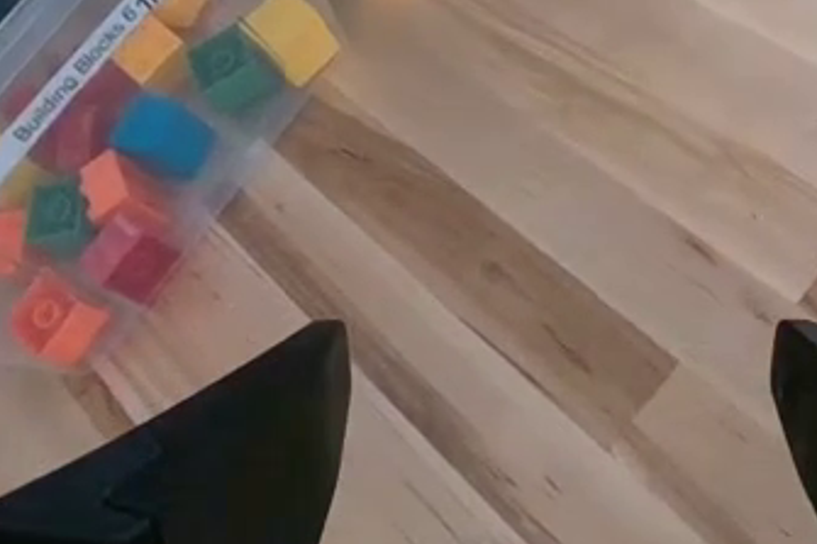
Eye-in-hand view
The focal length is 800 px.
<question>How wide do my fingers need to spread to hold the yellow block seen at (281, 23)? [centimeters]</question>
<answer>3 centimeters.</answer>
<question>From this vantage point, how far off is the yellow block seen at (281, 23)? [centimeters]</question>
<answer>36 centimeters.</answer>
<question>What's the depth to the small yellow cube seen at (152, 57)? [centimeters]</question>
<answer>31 centimeters.</answer>
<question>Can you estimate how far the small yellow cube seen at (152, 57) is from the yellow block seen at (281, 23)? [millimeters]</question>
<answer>67 millimeters.</answer>
